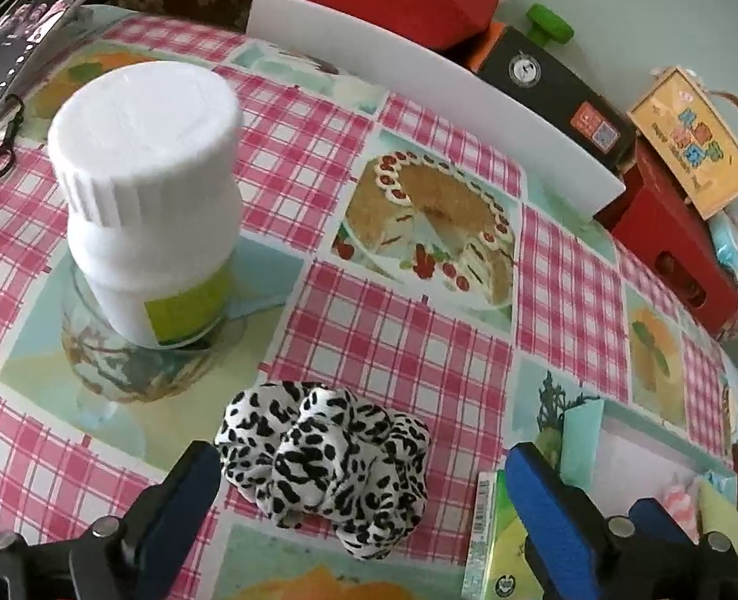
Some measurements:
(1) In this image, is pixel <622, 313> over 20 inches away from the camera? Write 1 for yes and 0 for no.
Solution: 0
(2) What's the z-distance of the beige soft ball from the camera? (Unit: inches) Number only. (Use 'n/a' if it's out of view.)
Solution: n/a
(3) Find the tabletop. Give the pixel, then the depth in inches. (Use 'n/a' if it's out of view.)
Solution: <425, 311>, 8.0 inches
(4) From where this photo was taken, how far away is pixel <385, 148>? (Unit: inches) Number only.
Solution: 9.7
